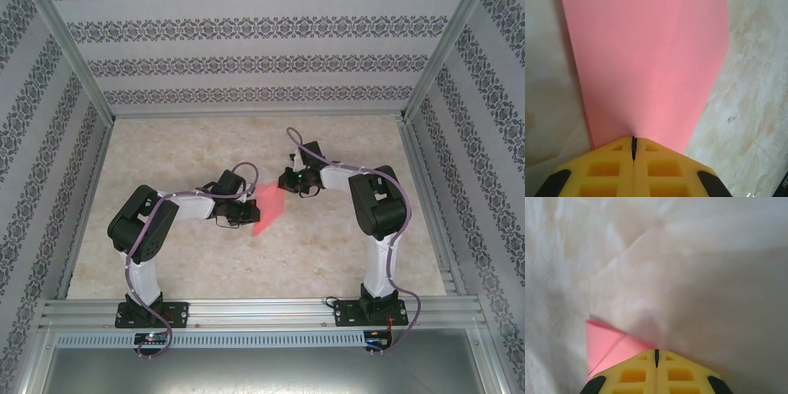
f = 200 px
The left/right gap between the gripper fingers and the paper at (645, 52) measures 0.5 centimetres to the right.
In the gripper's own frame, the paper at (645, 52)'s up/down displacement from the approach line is 4.2 centimetres up.
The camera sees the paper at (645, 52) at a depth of 8.7 centimetres.
